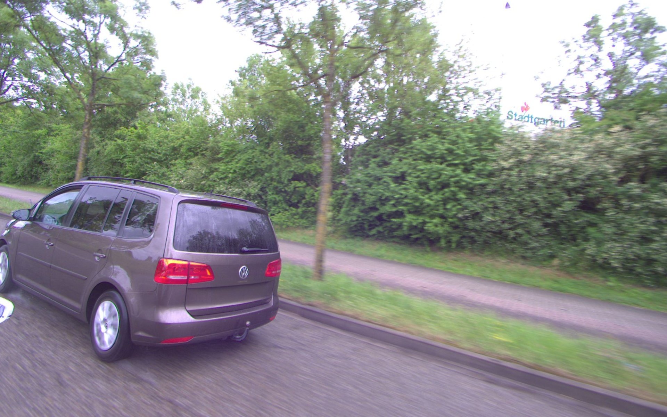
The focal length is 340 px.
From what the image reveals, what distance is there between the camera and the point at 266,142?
1802cm

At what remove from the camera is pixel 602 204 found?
34.5 ft

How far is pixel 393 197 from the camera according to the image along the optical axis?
1307cm

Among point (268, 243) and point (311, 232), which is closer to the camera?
point (268, 243)

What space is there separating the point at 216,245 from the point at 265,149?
52.0 feet

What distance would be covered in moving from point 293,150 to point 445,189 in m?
7.89

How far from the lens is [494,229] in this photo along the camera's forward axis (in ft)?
37.5

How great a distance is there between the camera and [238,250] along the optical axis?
391 centimetres

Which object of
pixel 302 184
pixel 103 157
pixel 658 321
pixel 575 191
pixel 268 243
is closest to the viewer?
pixel 268 243

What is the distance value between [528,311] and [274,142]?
1482 cm

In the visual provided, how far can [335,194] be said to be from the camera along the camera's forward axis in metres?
15.3

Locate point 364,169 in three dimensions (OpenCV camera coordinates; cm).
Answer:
(122, -194, 1416)

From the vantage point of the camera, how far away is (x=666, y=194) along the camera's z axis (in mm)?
9589

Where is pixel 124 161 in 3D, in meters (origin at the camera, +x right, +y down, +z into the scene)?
(-13.90, -3.61, 22.58)

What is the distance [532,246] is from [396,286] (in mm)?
6069

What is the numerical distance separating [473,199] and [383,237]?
11.9 ft

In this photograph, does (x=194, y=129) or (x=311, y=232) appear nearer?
(x=311, y=232)

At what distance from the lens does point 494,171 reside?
1121 centimetres

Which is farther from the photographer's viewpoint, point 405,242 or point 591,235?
point 405,242

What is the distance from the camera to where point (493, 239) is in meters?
11.6

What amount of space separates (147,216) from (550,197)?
11117 millimetres

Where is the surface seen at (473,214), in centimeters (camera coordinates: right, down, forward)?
(482, -13, 1192)

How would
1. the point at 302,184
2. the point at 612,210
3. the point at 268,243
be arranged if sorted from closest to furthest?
the point at 268,243 < the point at 612,210 < the point at 302,184
